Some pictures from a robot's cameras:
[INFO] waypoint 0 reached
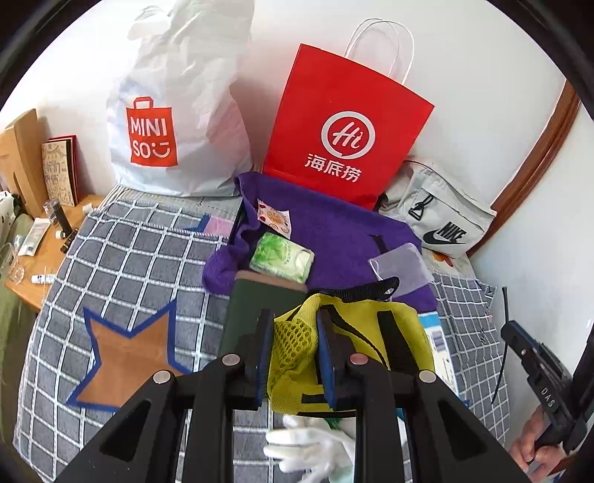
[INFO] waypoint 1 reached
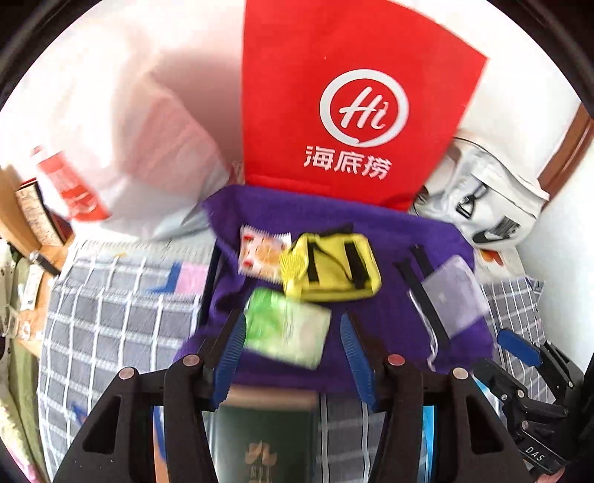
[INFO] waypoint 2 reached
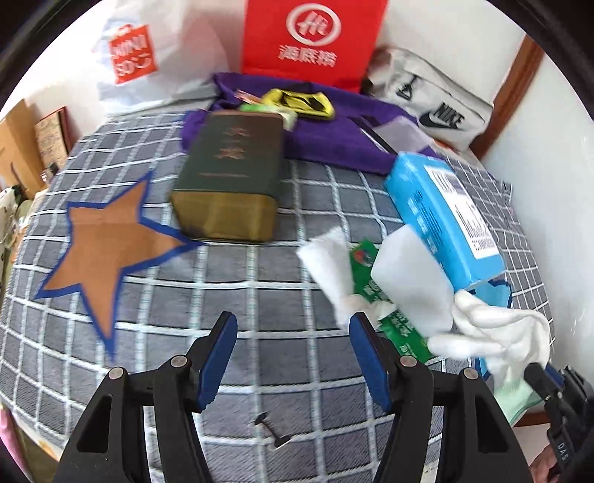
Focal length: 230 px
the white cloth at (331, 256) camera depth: 7.0 in
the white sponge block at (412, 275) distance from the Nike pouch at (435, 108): 16.4 in
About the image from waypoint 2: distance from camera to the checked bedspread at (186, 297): 6.2 in
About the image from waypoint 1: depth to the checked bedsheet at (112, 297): 7.9 in
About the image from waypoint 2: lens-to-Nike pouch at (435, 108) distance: 12.8 in
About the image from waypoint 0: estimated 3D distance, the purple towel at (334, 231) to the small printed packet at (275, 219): 4.5 in
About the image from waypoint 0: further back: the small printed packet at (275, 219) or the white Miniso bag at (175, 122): the small printed packet
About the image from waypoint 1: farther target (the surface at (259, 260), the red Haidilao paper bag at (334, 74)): the surface at (259, 260)
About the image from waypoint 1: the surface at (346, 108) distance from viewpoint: 6.7 in
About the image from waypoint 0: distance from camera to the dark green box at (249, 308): 8.2 in
